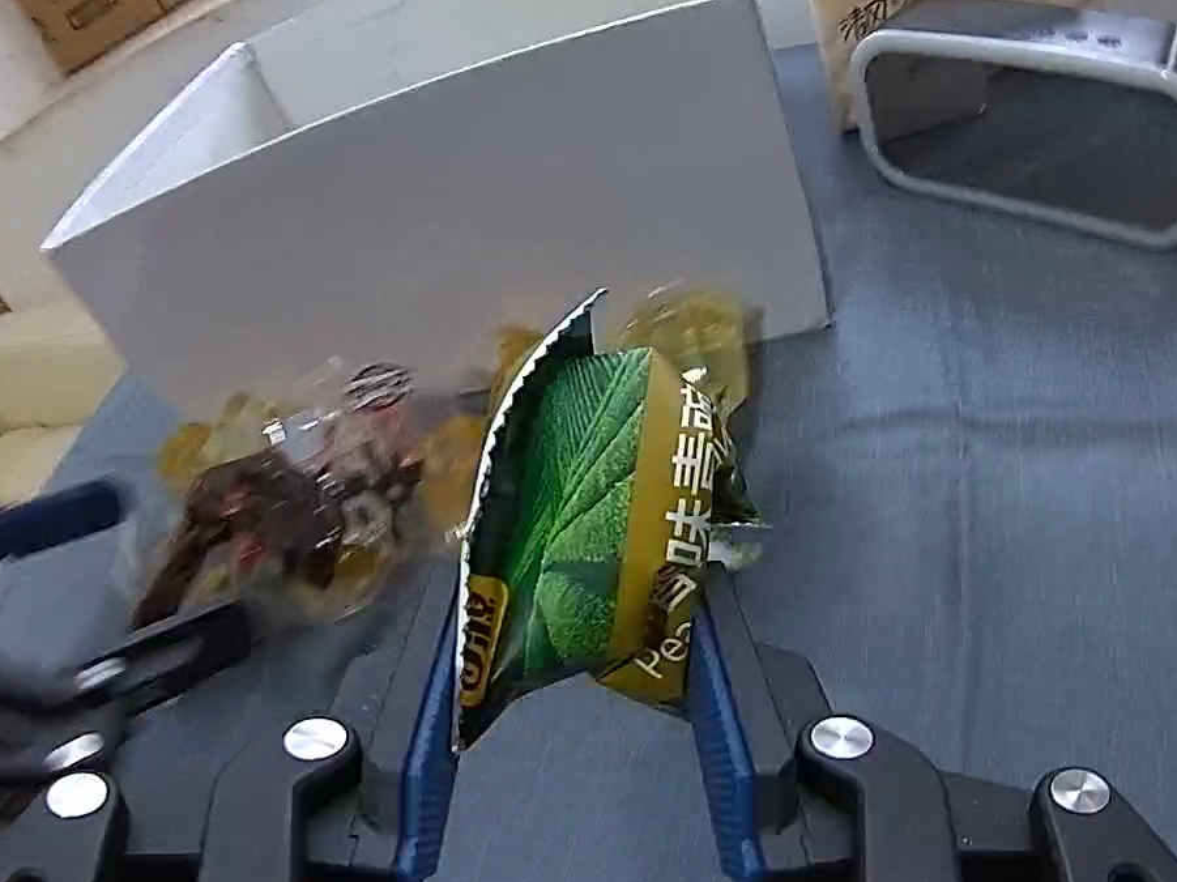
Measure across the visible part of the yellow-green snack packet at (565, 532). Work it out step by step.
True size ≈ 3.1 cm
Edge pixels: (472, 513), (705, 561)
Size in the image = √((705 - 472)² + (561 - 513)²) = 238 px
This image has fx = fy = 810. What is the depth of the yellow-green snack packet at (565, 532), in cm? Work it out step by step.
Depth = focal length · true size / size in the image = 810 · 3.1 / 238 = 10.6 cm
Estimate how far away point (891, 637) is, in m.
0.178
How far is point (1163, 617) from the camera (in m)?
0.149
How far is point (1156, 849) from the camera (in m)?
0.051
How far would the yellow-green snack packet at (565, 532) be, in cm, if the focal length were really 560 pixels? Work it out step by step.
Depth = focal length · true size / size in the image = 560 · 3.1 / 238 = 7.3 cm
